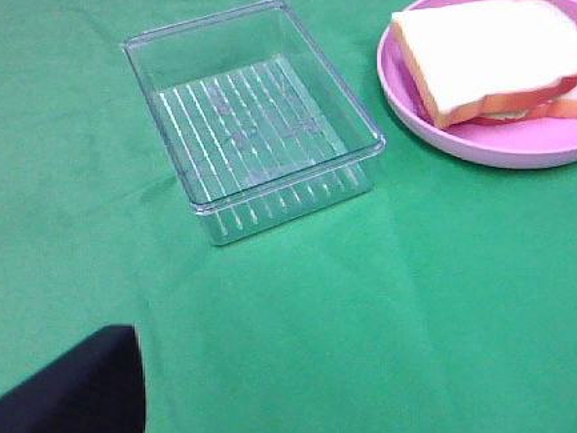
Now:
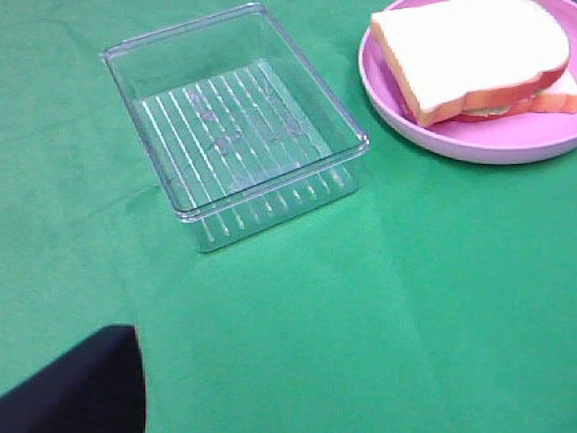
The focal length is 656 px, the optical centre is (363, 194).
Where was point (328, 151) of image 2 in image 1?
[344, 149]
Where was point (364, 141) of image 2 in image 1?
[380, 141]
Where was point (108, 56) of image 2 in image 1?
[128, 47]
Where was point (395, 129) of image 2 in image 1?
[411, 130]
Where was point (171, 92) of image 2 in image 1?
[188, 85]
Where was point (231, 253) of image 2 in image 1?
[243, 248]
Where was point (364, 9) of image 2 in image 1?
[384, 9]
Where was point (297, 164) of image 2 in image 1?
[312, 161]
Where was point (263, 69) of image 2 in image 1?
[280, 65]
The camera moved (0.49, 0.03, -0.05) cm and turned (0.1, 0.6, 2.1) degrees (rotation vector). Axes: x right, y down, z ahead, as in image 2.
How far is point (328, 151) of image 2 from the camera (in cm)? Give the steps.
Match in image 1: (344, 149)
Lens distortion: small
With the camera's turn undone = (344, 149) rotated by (-0.1, -0.6, -2.1) degrees = (336, 151)
Shift in x = 336 − 328 = 8 px, too small to triangulate
Depth by eye ≈ 49.7 cm
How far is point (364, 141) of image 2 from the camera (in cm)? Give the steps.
Match in image 1: (380, 141)
Lens distortion: small
With the camera's turn undone = (380, 141) rotated by (-0.1, -0.6, -2.1) degrees = (371, 142)
Shift in x = 371 − 364 = 7 px, too small to triangulate
Depth by eye ≈ 43.7 cm
